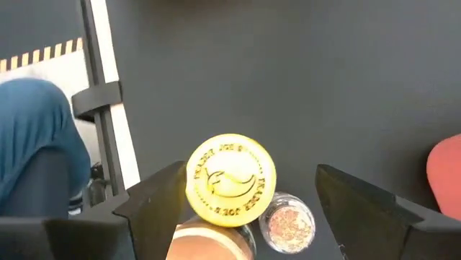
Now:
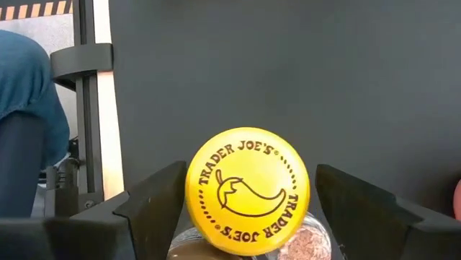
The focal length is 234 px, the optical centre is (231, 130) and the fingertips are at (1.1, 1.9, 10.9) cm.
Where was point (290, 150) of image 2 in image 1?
[257, 146]
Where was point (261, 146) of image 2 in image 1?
[234, 146]
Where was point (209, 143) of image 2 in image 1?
[198, 149]
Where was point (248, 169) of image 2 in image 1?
[227, 164]
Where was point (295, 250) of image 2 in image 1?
[283, 227]
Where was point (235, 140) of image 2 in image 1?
[216, 145]
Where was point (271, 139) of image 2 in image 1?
[242, 140]
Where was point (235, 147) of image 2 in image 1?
[215, 150]
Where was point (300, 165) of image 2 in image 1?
[266, 156]
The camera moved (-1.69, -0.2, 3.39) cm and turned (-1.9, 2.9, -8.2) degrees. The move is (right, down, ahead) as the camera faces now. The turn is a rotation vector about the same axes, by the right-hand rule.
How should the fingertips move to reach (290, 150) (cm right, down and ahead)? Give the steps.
In image 1: (257, 146)
Lens distortion: small
Corrected for the turn = (257, 146) rotated by (1.9, -2.9, 8.2) degrees = (243, 141)
Shift in x = 243 - 290 = -47 px
Pixels from centre = 243 - 231 = 12 px
Depth = (focal length · move right - pixels from centre · move ahead) / shift = (234 · (-1.69) - 12 · 3.39) / (-47) = (-395.46 - 40.68) / (-47) = -436.14 / (-47) = 9.3 cm
Right of the camera = (x - centre x) · depth / focal length = (290 - 231) · 9.3 / 234 = 2.3 cm
Down from the camera = (y - centre y) · depth / focal length = (150 - 130) · 9.3 / 234 = 0.8 cm
From the fingertips = (right, down, depth) - fingertips = (2.3, 0.8, 9.3) - (1.1, 1.9, 10.9) = (1.2, -1.1, -1.6) cm
Between the fingers? maybe
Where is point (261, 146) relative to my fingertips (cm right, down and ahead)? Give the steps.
In image 1: (234, 146)
Lens distortion: small
Corrected for the turn = (234, 146) rotated by (1.9, -2.9, 8.2) degrees = (220, 138)
Shift in x = 220 - 261 = -41 px
Pixels from centre = 220 - 231 = -11 px
Depth = (focal length · move right - pixels from centre · move ahead) / shift = (234 · (-1.69) - (-11) · 3.39) / (-41) = (-395.46 - (-37.29)) / (-41) = -358.17 / (-41) = 8.7 cm
Right of the camera = (x - centre x) · depth / focal length = (261 - 231) · 8.7 / 234 = 1.1 cm
Down from the camera = (y - centre y) · depth / focal length = (146 - 130) · 8.7 / 234 = 0.6 cm
From the fingertips = (right, down, depth) - fingertips = (1.1, 0.6, 8.7) - (1.1, 1.9, 10.9) = (0.0, -1.3, -2.2) cm
Between the fingers? no
